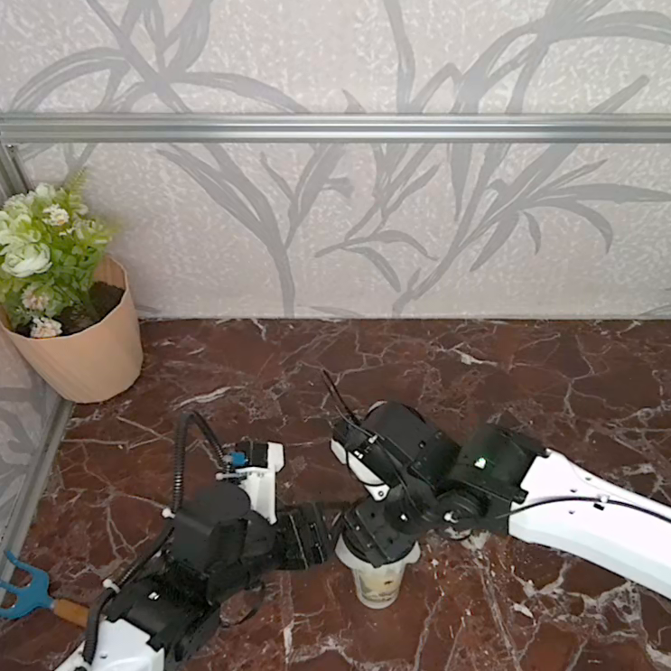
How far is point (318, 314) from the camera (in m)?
1.247
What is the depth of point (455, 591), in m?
0.907
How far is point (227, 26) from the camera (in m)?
0.875
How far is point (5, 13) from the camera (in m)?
0.853
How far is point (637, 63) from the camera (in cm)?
91.8
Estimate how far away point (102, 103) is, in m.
0.953
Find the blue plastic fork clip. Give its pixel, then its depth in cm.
(33, 597), 90.2 cm
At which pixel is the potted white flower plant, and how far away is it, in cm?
(67, 302), 104.2 cm
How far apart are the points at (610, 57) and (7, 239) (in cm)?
85.4
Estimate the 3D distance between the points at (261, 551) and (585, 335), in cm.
77.6
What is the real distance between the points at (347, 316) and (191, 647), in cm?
74.8
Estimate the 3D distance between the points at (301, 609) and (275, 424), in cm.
31.2
